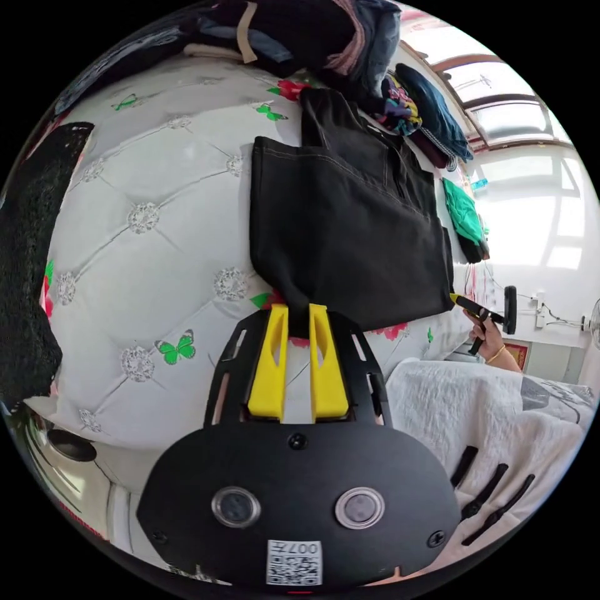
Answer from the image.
### Given the spot at (436, 336) and the spot at (310, 244), return the one farther from the camera.
the spot at (436, 336)

### Given the spot at (201, 237) and the spot at (305, 357), return the one farther from the camera.
the spot at (305, 357)

### Given the spot at (327, 394) and the spot at (232, 158), return the one farther from the camera.
the spot at (232, 158)

### How far away from the viewer does the spot at (268, 220) sit?
187 millimeters

